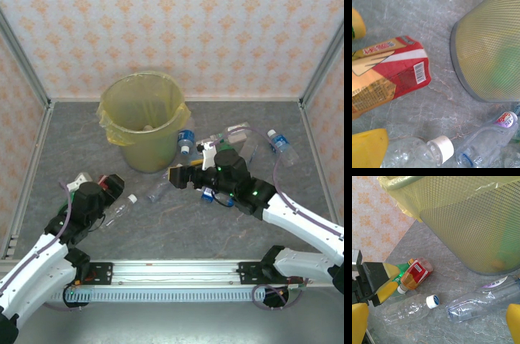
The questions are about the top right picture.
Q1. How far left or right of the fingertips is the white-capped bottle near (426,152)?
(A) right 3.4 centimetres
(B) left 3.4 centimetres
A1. B

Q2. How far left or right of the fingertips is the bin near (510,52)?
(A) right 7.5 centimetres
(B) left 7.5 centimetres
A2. A

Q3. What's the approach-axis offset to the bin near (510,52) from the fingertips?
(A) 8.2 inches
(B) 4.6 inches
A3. B

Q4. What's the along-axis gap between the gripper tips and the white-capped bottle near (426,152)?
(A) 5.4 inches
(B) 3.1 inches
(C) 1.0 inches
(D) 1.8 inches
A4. D

